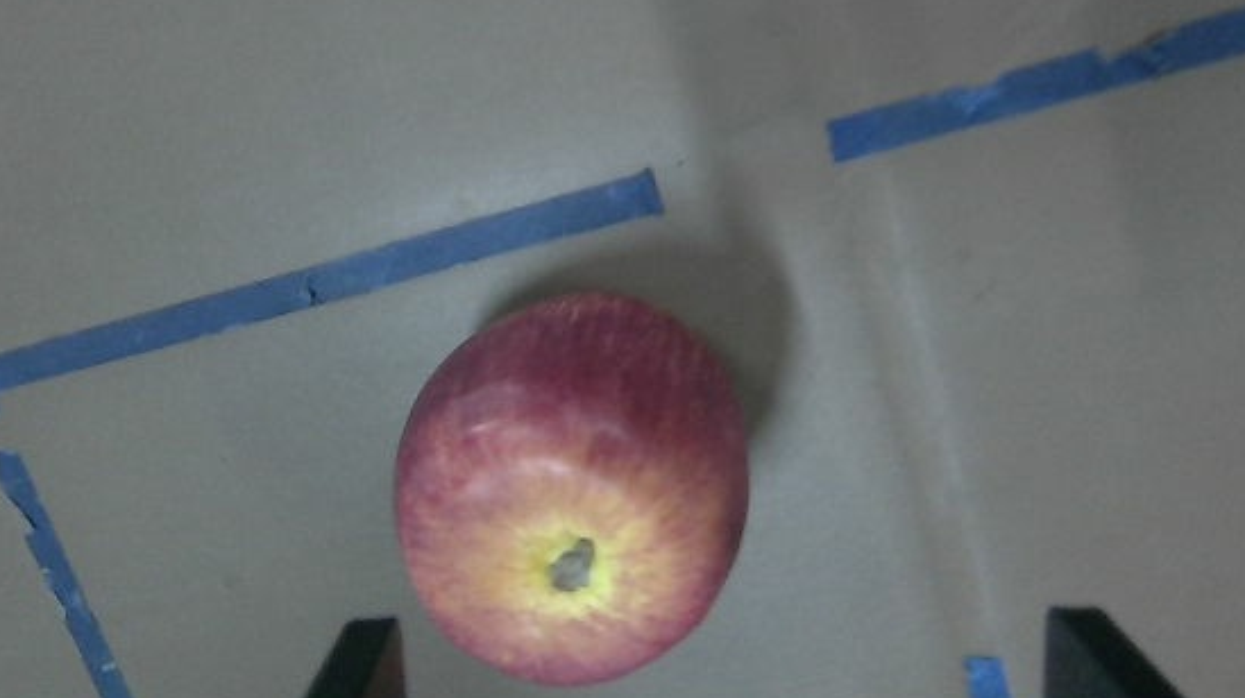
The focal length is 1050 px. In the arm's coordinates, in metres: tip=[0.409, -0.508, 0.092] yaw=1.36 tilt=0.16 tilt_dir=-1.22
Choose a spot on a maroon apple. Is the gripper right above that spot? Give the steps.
Maroon apple: pixel (572, 452)
Spot straight below the gripper: (733, 504)
Gap right in the image ≈ -0.031 m
Gap up in the image ≈ 0.014 m
Image right, in the arm's axes = (cos(yaw), sin(yaw)) = (cos(1.36), sin(1.36)) = (0.209, 0.978)
Image up, in the arm's axes = (-sin(yaw), cos(yaw)) = (-0.978, 0.209)
Move = gap right * image right + gap up * image up = -0.031 * (0.209, 0.978) + 0.014 * (-0.978, 0.209) = (-0.020, -0.027) m
New position = tip + move = (0.409, -0.508) + (-0.020, -0.027) = (0.389, -0.535) m
Length of the move = sqrt((-0.020)^2 + (-0.027)^2) = 0.034 m
Lined up (within 0.02 m)? 0.034 >= 0.02, so no
